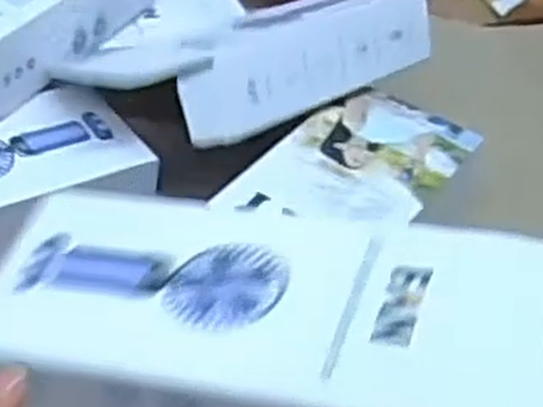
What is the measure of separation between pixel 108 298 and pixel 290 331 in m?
0.08

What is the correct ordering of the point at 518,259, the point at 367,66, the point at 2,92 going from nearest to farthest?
the point at 518,259
the point at 2,92
the point at 367,66

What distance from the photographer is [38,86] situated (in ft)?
1.94

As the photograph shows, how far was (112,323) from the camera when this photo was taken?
0.35m

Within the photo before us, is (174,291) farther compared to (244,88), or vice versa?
(244,88)

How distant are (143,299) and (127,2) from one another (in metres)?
0.36

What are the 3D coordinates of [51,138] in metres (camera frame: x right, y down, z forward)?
(-0.138, -0.043, 0.563)

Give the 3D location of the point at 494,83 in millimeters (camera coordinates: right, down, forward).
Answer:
(180, -98, 837)

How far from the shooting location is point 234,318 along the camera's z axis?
342 mm

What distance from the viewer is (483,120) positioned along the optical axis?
83.9 cm

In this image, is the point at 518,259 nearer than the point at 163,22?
Yes

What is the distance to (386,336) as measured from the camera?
1.066 feet

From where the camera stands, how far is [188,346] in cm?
33.8

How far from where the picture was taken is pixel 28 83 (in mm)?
583

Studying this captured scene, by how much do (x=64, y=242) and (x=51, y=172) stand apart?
16.0cm

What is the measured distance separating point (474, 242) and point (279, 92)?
25.8 cm

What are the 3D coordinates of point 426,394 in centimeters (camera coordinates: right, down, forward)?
(4.9, 6.2, 30.8)

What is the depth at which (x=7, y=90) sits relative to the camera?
56.6 cm

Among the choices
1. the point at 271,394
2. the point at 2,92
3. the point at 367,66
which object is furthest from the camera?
the point at 367,66

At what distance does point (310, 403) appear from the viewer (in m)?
0.31

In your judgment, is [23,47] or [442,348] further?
[23,47]

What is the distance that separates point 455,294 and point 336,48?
32.8 centimetres

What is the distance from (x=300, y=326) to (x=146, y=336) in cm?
5.9
